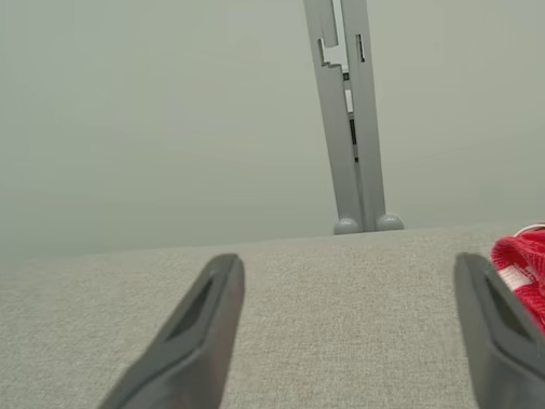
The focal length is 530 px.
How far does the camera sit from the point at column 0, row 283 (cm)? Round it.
51 cm
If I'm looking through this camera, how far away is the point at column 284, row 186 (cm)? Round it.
77 cm
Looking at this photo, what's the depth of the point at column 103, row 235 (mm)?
862 mm
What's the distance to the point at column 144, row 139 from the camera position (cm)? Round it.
78 cm
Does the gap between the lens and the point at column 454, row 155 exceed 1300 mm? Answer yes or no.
no
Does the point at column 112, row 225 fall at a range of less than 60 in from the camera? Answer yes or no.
yes
